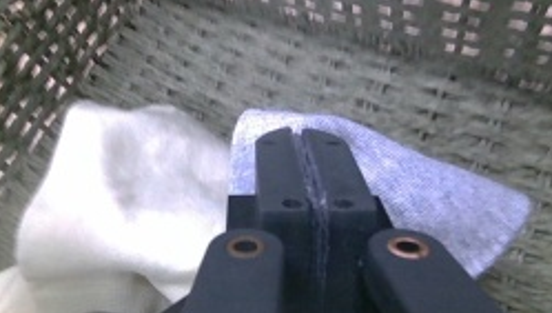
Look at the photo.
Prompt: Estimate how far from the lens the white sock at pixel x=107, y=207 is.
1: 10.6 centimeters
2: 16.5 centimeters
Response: 2

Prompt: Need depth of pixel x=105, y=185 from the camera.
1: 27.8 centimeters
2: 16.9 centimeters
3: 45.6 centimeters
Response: 2

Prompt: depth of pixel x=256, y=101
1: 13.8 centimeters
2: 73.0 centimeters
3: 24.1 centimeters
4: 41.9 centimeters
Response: 3

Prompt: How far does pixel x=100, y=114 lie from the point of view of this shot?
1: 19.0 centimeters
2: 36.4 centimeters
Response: 1

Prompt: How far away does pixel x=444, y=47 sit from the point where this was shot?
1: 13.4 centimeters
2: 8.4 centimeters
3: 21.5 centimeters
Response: 3

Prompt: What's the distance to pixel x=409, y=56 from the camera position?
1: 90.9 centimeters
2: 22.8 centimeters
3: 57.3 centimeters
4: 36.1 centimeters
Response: 2

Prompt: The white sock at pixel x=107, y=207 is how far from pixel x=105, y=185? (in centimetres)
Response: 0.9 centimeters

